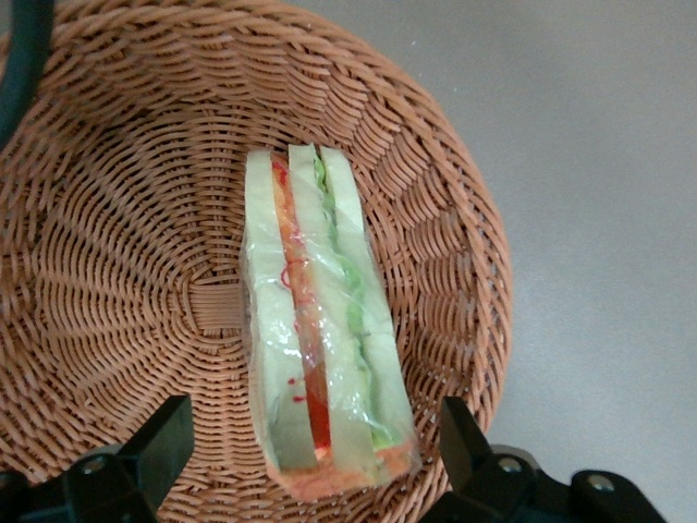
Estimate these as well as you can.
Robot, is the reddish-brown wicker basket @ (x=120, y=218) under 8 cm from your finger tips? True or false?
False.
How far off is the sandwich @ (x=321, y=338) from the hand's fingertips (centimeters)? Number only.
4
